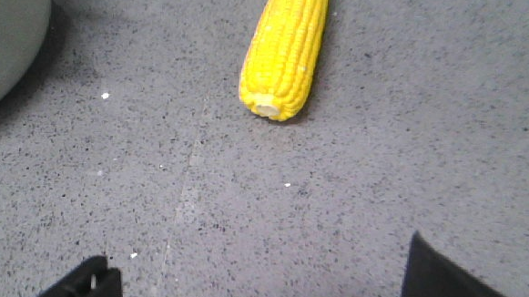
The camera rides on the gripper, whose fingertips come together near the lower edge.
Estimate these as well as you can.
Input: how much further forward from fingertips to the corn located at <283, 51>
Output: ~221 millimetres.
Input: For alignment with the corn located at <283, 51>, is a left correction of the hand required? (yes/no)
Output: No.
